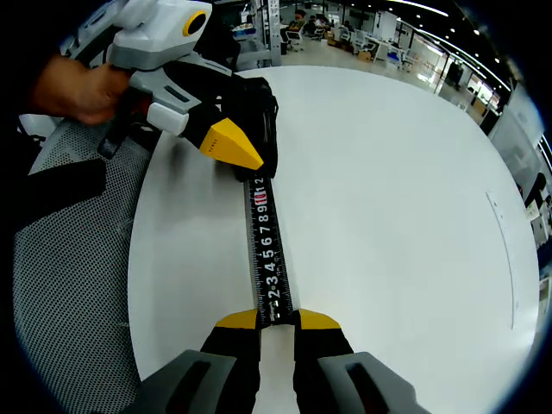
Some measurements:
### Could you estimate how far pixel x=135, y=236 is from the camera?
Approximately 0.156 meters.

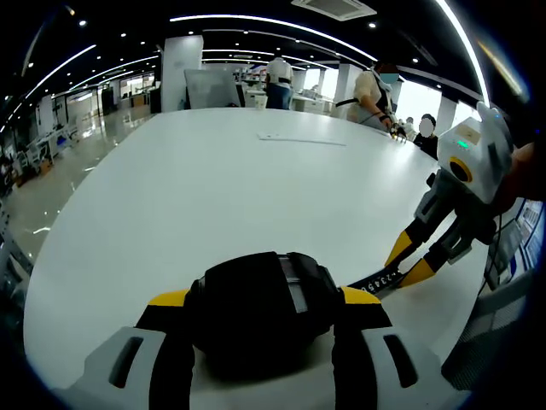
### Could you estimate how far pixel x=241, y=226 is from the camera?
Approximately 0.218 meters.

